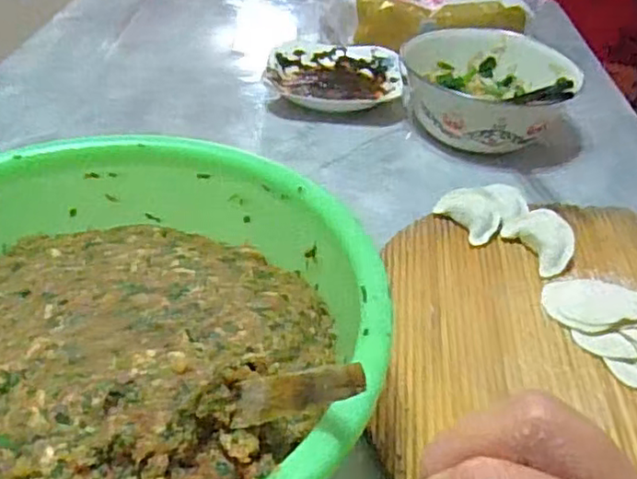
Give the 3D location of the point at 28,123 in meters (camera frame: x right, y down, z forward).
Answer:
(-0.338, -0.135, 0.746)

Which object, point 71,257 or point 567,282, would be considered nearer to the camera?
point 71,257

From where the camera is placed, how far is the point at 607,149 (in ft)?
2.482

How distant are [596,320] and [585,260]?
0.095 metres

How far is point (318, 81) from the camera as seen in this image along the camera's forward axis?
83.7 cm

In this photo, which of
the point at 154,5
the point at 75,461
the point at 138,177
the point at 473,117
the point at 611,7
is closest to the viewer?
the point at 75,461

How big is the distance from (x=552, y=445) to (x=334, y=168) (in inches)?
22.12

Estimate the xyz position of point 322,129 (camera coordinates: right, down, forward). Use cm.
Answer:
(0.5, -13.2, 76.9)

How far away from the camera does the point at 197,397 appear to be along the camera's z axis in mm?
333

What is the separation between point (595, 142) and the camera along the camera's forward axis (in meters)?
0.772

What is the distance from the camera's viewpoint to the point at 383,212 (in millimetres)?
624

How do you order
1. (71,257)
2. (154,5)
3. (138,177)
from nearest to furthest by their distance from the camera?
(71,257) < (138,177) < (154,5)

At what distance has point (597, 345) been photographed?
1.580ft

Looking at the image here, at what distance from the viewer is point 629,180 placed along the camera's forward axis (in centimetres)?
71.9

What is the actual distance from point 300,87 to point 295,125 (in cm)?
7.4

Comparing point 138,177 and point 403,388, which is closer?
point 403,388

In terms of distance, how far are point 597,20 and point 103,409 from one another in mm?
1942

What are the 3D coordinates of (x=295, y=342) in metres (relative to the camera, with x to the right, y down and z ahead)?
(-0.014, 0.062, 0.385)

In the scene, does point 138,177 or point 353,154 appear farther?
point 353,154

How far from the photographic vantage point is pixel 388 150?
72.8 cm

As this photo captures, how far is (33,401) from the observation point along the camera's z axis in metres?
0.329

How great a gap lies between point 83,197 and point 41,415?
0.701 feet

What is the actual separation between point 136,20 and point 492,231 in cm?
69.6
